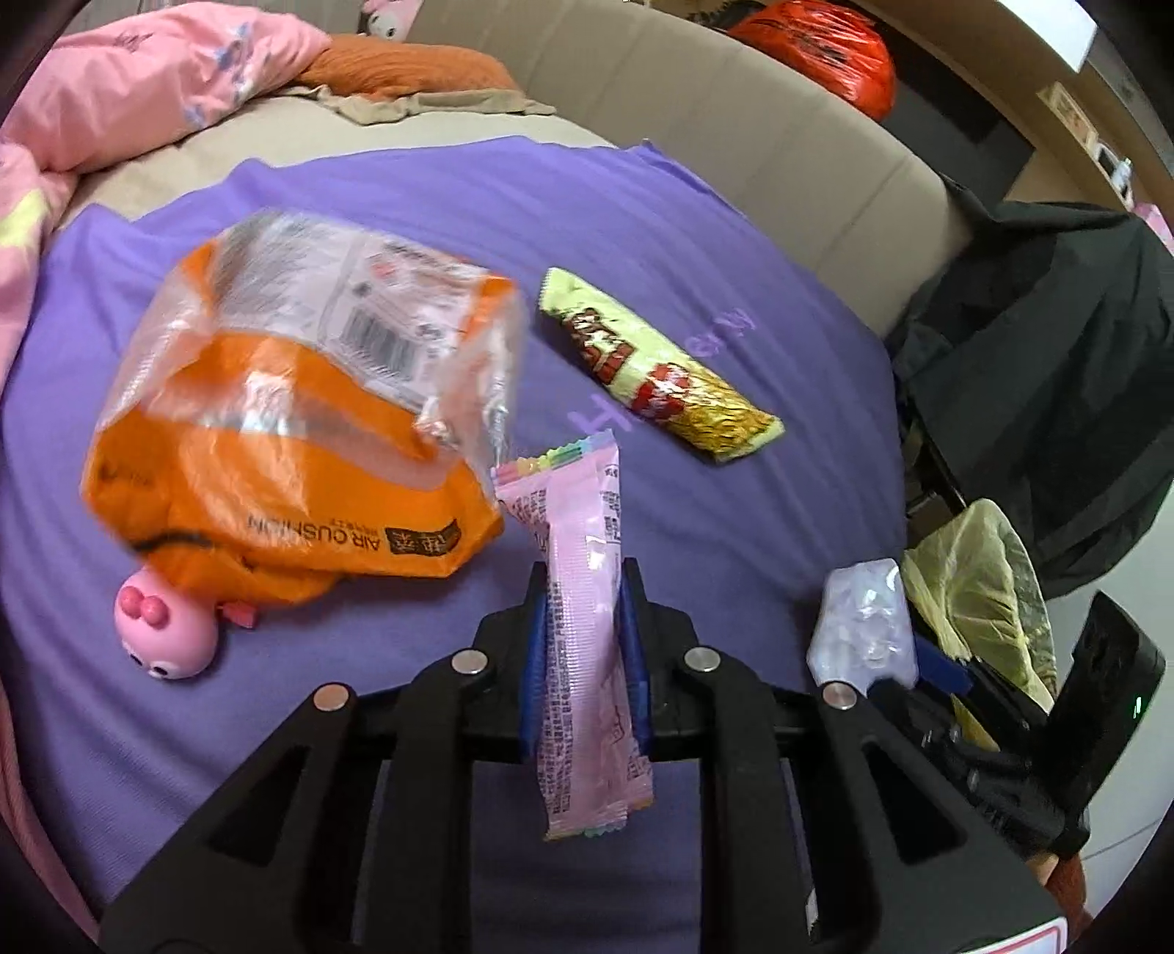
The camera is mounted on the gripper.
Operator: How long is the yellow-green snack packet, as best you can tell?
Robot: The real-world length of the yellow-green snack packet comes to approximately 150 mm.
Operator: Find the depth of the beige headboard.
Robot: The image puts the beige headboard at a depth of 595 mm.
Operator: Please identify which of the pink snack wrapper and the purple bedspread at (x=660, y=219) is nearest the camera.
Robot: Out of the pink snack wrapper and the purple bedspread, closest to the camera is the pink snack wrapper.
